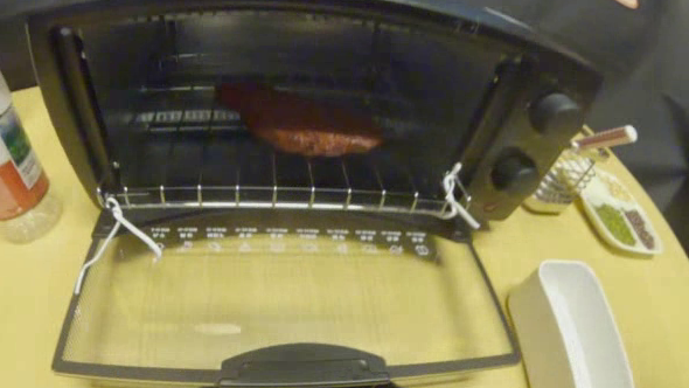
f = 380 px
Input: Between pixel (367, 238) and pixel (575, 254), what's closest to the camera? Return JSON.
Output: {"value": "pixel (367, 238)"}
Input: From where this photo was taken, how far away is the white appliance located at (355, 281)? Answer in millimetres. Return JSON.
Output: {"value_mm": null}
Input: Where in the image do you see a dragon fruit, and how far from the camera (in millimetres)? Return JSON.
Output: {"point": null, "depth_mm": null}
